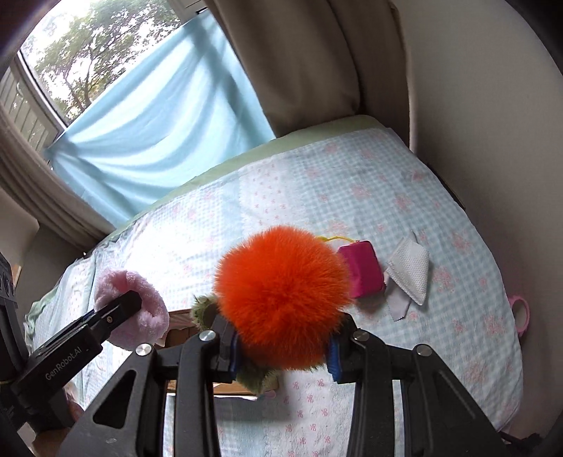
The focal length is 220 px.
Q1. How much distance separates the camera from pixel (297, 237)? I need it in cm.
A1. 9.8

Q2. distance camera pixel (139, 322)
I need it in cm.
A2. 13.5

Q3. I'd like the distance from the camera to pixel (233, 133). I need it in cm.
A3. 93.4

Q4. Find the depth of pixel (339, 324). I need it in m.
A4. 0.082

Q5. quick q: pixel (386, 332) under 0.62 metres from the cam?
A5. yes

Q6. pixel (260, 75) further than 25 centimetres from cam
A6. yes

